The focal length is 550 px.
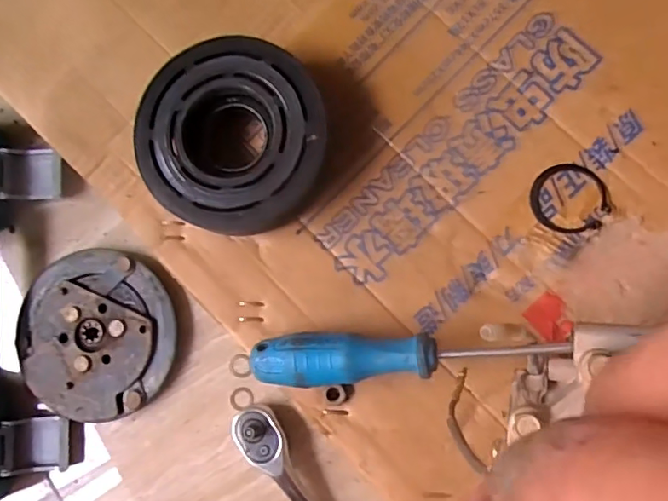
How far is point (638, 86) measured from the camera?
0.301 m

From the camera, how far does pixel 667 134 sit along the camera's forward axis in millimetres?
297

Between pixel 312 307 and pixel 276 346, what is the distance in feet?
0.114

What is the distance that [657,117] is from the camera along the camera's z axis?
0.979 feet

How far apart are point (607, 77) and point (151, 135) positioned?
0.811 feet

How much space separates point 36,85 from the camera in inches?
12.85

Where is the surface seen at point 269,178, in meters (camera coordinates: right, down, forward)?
(-0.033, -0.037, 0.284)

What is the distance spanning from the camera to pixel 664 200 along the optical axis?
295 millimetres

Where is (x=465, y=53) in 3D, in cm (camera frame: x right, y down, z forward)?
(7.3, -11.0, 31.1)

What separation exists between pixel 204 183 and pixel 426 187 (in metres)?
0.122

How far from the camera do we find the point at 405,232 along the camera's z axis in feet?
1.023

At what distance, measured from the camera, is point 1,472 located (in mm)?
314

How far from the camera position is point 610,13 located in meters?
0.303

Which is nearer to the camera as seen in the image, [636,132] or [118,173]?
[636,132]

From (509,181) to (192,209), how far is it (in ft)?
0.564

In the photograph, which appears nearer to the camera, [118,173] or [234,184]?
[234,184]

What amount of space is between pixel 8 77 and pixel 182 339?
19.0 cm

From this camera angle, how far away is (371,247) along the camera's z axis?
31.2 centimetres

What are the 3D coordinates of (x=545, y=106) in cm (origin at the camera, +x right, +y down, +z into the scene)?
(11.6, -7.9, 30.6)

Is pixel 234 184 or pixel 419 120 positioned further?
pixel 419 120
